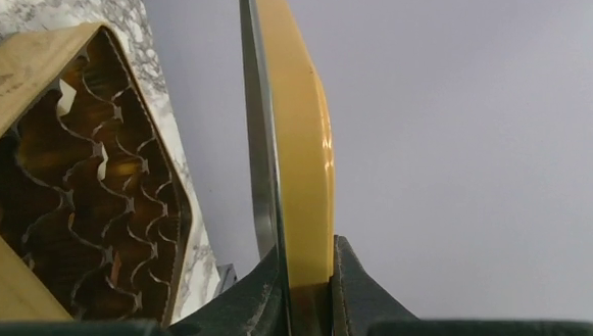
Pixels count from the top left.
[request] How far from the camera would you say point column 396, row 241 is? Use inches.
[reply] 25.8
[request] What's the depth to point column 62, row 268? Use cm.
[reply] 23.4
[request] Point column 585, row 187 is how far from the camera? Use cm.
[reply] 60.2
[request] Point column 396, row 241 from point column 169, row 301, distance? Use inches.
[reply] 16.2
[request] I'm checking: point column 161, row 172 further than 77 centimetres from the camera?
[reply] no
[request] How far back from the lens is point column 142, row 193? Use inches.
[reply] 12.8
